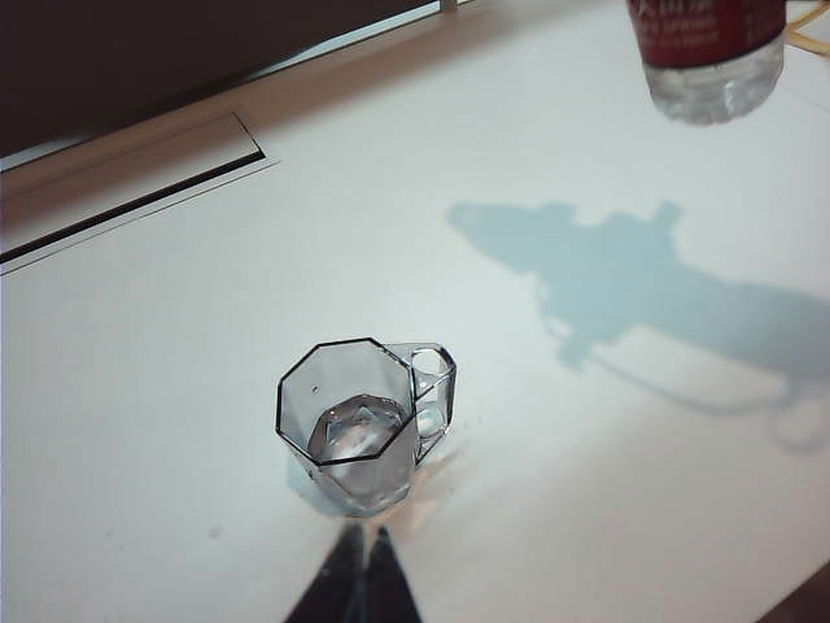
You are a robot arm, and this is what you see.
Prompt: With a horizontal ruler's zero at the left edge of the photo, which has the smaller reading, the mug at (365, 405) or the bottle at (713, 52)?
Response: The mug

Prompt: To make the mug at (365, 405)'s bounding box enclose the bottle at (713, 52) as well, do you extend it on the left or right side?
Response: Right

